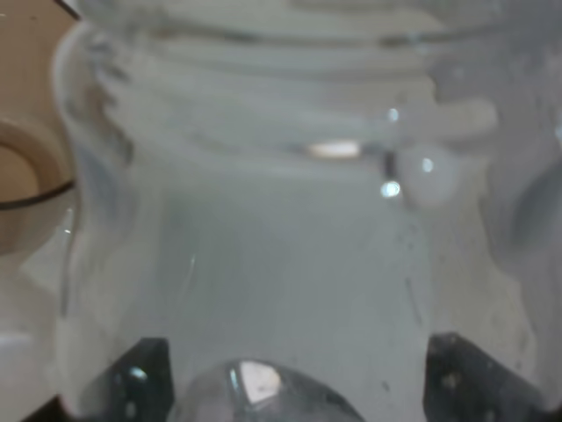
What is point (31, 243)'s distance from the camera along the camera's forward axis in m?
0.213

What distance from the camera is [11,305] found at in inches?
8.23

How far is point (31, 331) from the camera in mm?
210

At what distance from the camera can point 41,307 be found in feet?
0.697

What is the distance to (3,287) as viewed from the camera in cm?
20.8

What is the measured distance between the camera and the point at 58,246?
219 millimetres
